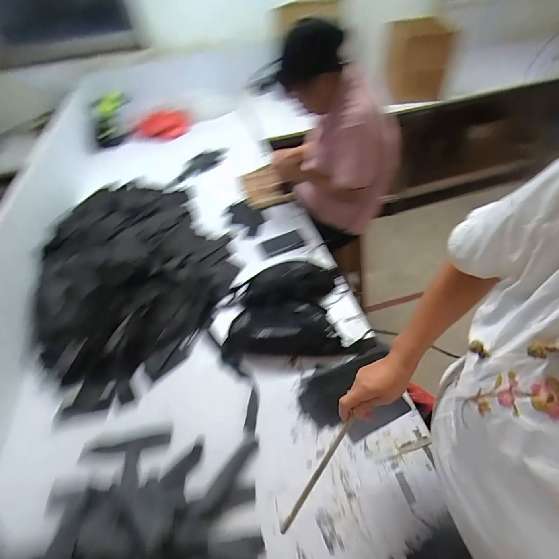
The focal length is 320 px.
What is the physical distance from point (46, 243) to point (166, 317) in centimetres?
51.5

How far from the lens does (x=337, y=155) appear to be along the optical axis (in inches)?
40.76

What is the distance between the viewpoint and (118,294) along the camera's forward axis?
86.3 centimetres

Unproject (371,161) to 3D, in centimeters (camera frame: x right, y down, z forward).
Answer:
(32.0, -41.0, 110.3)

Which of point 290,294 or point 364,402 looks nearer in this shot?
point 364,402

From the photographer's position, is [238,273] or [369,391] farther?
[238,273]

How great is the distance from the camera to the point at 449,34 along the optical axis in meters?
1.785

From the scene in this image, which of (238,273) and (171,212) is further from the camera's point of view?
(171,212)

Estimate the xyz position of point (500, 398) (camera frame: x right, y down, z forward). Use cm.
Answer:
(17.5, 9.4, 25.2)

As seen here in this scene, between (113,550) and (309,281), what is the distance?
679 mm

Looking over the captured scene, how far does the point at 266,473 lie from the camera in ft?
2.029

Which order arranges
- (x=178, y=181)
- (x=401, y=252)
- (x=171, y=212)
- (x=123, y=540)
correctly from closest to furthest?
(x=123, y=540), (x=171, y=212), (x=178, y=181), (x=401, y=252)

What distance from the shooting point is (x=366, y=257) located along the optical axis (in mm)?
2037

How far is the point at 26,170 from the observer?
1683mm

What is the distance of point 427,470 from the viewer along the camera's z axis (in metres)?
0.599

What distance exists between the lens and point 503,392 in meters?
0.251

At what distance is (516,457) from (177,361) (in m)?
0.731

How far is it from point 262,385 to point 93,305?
49.9cm

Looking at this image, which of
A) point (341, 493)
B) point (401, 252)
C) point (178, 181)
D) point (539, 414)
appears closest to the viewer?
point (539, 414)

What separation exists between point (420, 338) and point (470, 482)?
0.229 meters

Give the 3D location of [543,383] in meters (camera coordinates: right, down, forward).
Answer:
(0.190, 0.075, 0.230)

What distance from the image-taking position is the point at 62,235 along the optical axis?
105.6 cm

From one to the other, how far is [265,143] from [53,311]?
1.336 m
